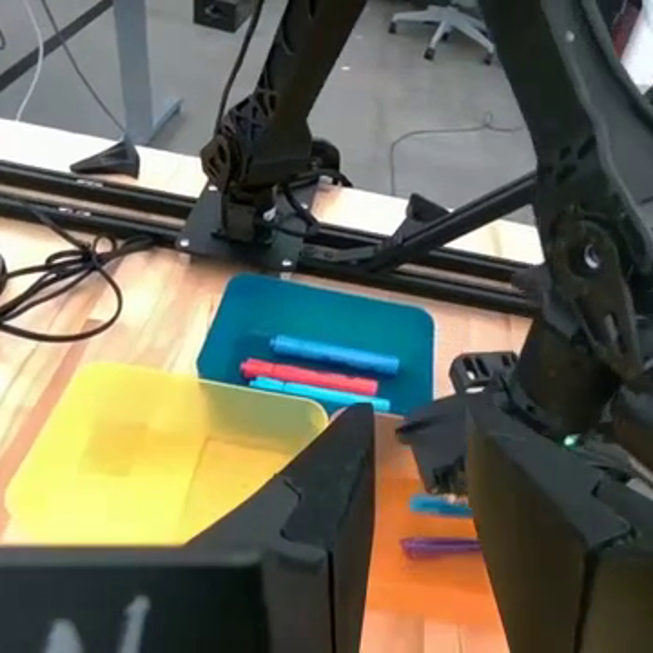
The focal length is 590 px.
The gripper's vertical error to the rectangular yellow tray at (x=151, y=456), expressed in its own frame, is 7.5 in down.
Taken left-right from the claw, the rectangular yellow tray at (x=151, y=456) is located 7.2 in left.
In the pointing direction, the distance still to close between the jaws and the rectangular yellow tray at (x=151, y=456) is 11.8 in.
